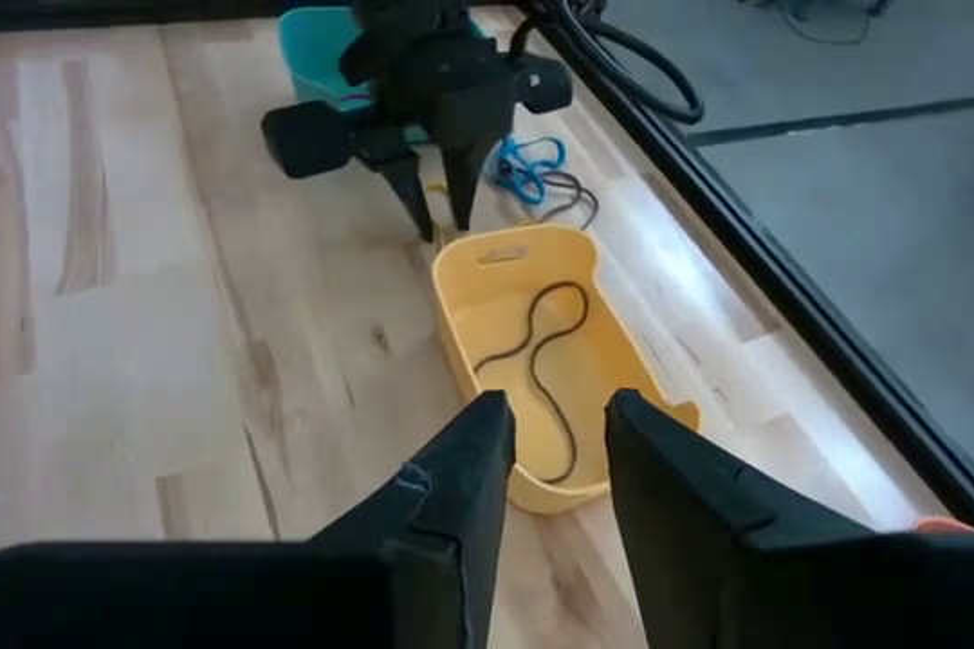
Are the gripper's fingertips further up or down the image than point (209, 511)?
up
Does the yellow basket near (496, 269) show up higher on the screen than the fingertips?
yes
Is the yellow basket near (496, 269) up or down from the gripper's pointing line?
down
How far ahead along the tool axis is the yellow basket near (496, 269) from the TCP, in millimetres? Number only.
246
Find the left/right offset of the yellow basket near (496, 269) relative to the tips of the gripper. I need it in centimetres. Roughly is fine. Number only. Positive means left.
2
